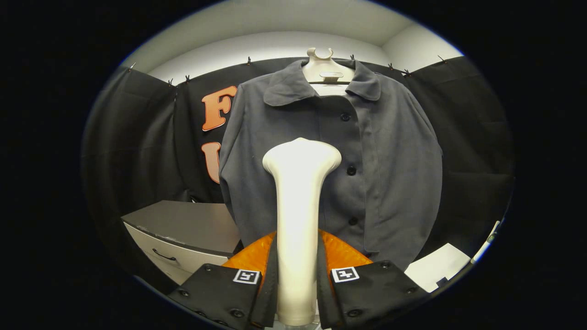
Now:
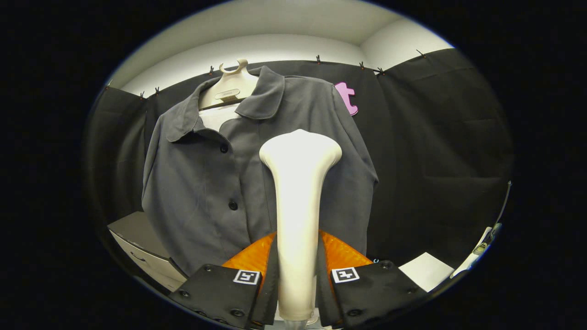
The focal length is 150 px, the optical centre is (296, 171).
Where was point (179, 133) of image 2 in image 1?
[286, 98]
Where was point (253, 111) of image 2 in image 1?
[365, 93]
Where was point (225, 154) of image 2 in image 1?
[347, 122]
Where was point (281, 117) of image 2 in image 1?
[381, 102]
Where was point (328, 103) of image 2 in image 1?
[406, 98]
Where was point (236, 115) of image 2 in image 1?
[345, 93]
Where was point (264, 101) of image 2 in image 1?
[370, 87]
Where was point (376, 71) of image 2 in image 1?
[403, 73]
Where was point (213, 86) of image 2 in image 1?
[306, 66]
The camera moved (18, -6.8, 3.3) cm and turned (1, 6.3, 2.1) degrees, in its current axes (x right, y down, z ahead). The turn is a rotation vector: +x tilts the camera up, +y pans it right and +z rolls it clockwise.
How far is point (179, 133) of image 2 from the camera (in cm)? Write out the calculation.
Same point in image 1: (286, 98)
Lens distortion: too large to triangulate
Estimated depth ≈ 21.6 cm
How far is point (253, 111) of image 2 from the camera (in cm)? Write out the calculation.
Same point in image 1: (365, 93)
Lens distortion: too large to triangulate
Estimated depth ≈ 23.6 cm
